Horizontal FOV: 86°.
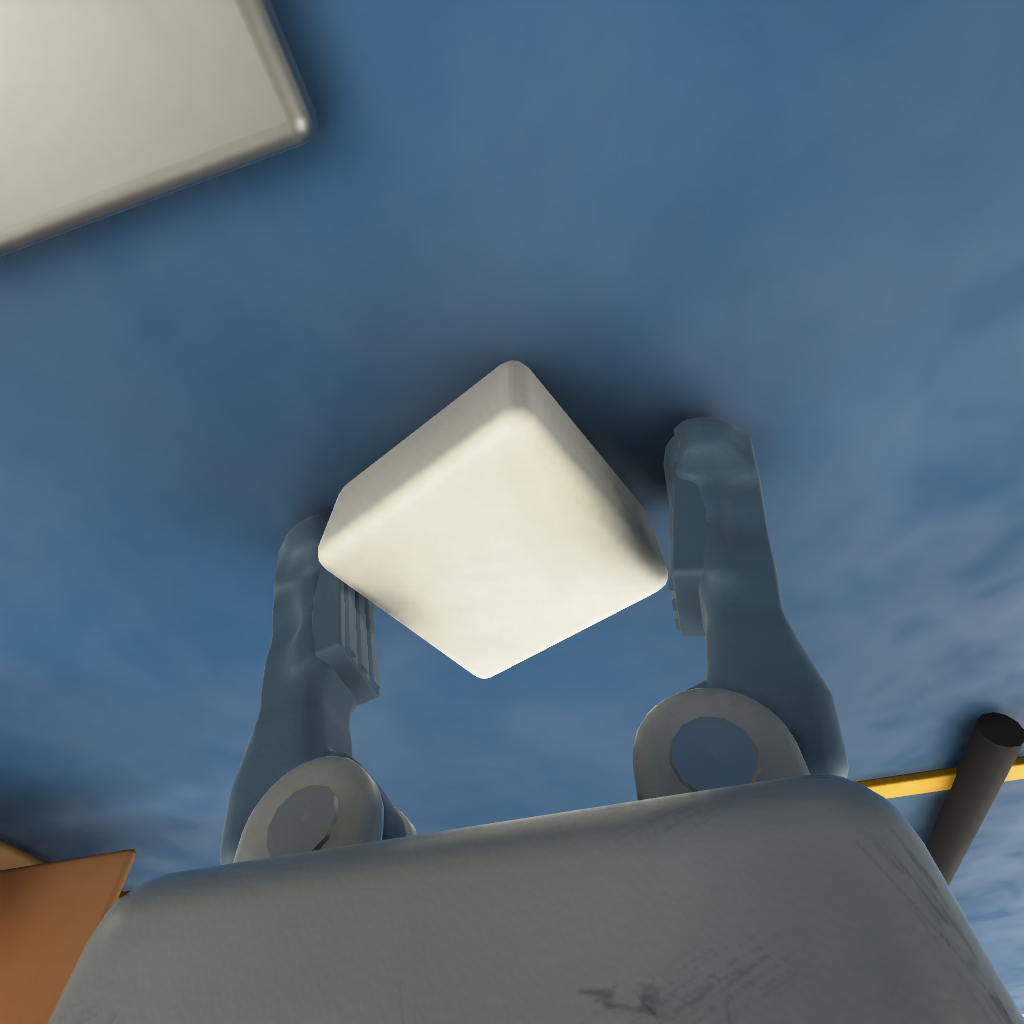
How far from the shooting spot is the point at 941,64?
0.256 feet

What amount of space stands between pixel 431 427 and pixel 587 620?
0.160 feet

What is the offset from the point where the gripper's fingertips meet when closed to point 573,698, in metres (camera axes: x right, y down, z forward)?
(0.020, 0.058, 0.046)

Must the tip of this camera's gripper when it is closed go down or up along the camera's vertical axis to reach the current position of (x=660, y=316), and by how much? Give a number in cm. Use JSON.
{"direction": "up", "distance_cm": 3.4}

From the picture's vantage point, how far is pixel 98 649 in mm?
151

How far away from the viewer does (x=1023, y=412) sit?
0.11 meters

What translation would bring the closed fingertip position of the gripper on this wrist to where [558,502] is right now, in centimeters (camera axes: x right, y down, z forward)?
(0.9, -0.1, -3.1)

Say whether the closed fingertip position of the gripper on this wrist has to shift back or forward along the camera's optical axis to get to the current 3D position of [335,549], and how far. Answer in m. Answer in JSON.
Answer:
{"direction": "back", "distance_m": 0.024}

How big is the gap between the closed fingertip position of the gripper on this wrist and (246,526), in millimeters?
60

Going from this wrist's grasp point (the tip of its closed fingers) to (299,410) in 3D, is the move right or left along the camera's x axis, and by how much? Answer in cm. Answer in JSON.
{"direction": "left", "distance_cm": 4.1}

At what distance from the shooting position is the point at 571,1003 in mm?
36

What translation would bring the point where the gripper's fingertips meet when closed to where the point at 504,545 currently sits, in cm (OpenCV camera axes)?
(-0.1, 0.7, -2.5)

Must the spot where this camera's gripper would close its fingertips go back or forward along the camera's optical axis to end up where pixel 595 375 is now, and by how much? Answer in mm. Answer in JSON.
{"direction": "back", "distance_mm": 18}

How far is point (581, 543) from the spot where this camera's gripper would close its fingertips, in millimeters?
29

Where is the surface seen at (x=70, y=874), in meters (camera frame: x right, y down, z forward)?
(-0.153, 0.126, 0.191)

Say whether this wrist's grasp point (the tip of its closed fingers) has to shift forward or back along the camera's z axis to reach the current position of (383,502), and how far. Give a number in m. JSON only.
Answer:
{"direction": "back", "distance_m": 0.028}

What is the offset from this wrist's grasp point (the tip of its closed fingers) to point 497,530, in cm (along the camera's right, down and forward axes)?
(-0.2, 0.4, -2.7)

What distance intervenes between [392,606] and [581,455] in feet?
0.15

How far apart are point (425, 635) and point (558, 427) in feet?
0.17

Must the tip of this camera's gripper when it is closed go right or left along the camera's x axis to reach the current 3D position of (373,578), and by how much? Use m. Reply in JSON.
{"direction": "left", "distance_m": 0.025}
